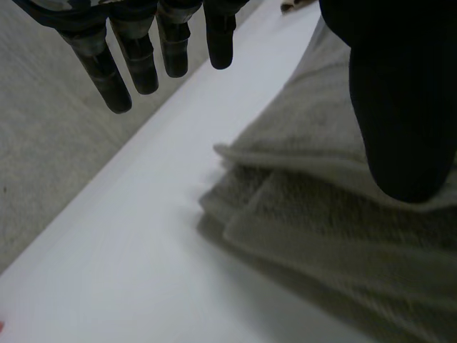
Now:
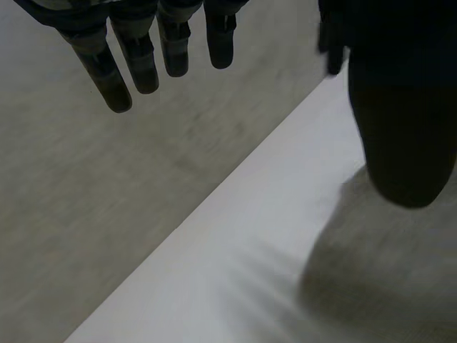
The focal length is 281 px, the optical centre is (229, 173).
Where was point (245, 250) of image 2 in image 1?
[158, 180]
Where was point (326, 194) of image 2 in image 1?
[244, 108]
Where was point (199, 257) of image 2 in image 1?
[112, 198]
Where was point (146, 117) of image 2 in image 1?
[39, 41]
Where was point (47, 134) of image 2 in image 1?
out of view
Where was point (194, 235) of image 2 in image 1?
[111, 178]
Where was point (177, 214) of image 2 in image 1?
[95, 159]
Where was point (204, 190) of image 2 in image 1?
[126, 132]
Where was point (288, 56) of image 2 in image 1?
out of view
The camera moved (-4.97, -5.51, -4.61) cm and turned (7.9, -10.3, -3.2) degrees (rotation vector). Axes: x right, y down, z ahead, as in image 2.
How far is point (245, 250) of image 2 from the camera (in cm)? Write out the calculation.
Match in image 1: (158, 180)
Lens distortion: small
With the camera's turn undone = (158, 180) rotated by (-7.9, 10.3, 3.2) degrees = (208, 216)
Shift in x = 208 - 245 = -37 px
Pixels from centre = 208 - 229 = -21 px
Depth = (focal length * move right - pixels from centre * move ahead) / shift = (281 * (-4.97) - (-21) * (-4.61)) / (-37) = (-1396.57 - 96.81) / (-37) = -1493.38 / (-37) = 40.4 cm
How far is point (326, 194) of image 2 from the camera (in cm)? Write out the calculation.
Match in image 1: (244, 108)
Lens distortion: small
With the camera's turn undone = (244, 108) rotated by (-7.9, 10.3, 3.2) degrees = (297, 149)
Shift in y = 149 - 194 = -45 px
Pixels from centre = 149 - 173 = -24 px
Depth = (focal length * move down - pixels from centre * move ahead) / shift = (281 * (-5.51) - (-24) * (-4.61)) / (-45) = (-1548.31 - 110.64) / (-45) = -1658.95 / (-45) = 36.9 cm
